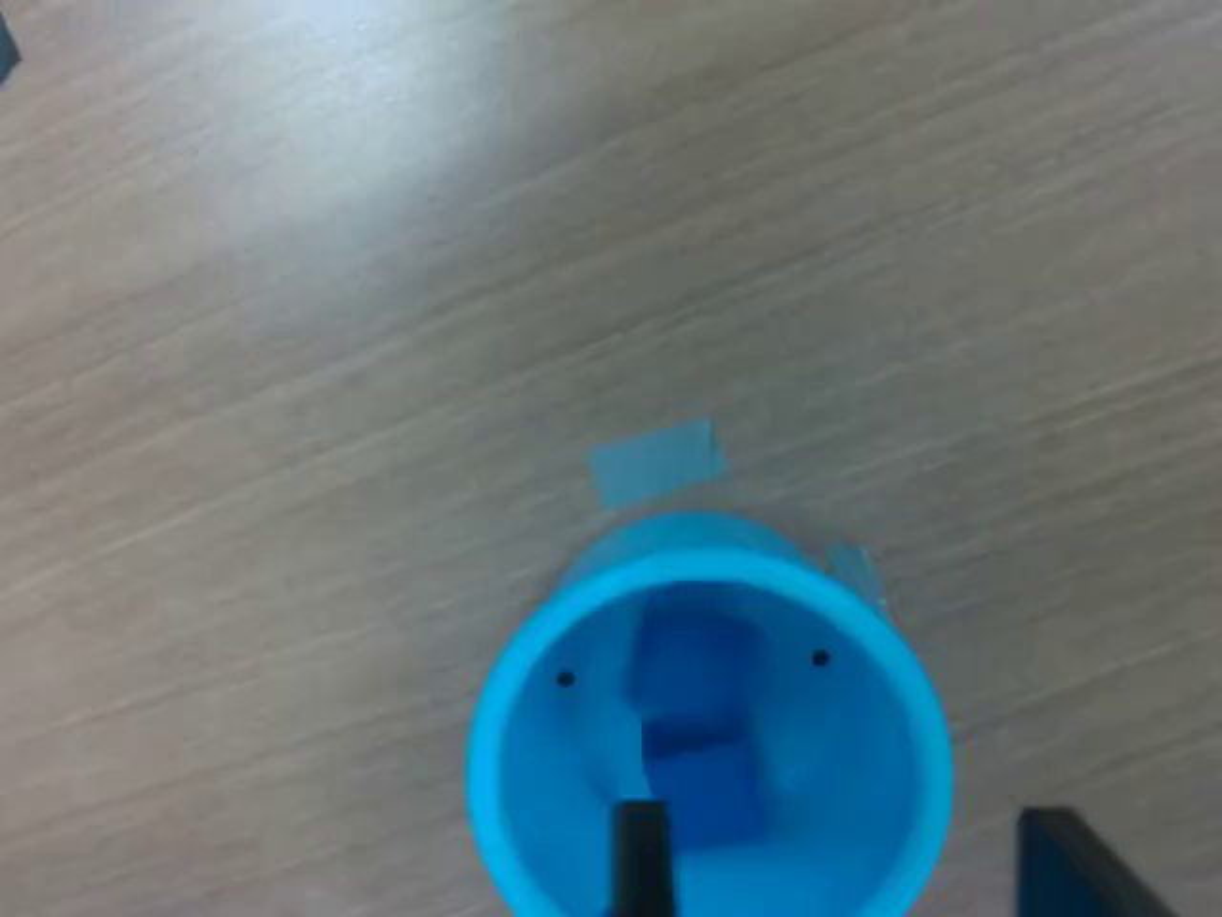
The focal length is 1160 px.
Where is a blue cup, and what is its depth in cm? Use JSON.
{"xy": [816, 810], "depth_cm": 28.7}
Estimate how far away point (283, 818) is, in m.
0.324
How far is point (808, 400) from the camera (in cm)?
29.9
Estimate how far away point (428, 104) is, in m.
0.287
